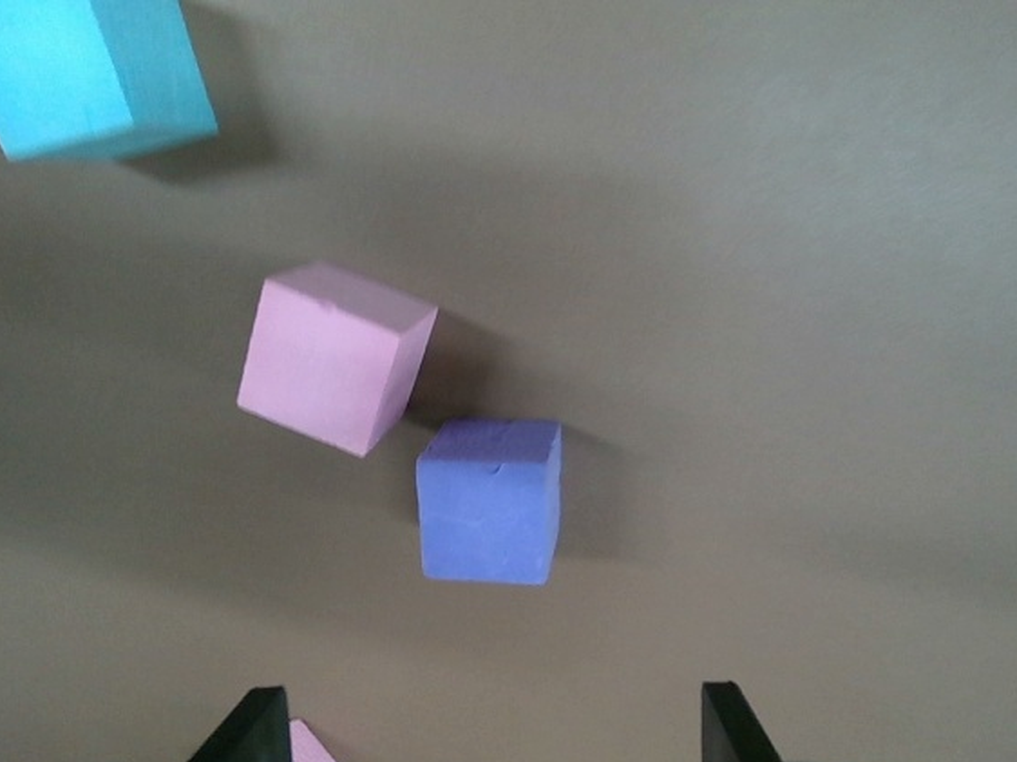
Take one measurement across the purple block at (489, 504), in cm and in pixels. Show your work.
Real size ≈ 7.8 cm
Edges: (489, 420), (489, 581)
Size in the image = 581 − 420 = 161 px
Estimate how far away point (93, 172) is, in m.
0.338
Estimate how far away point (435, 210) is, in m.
0.323
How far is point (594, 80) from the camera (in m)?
0.294
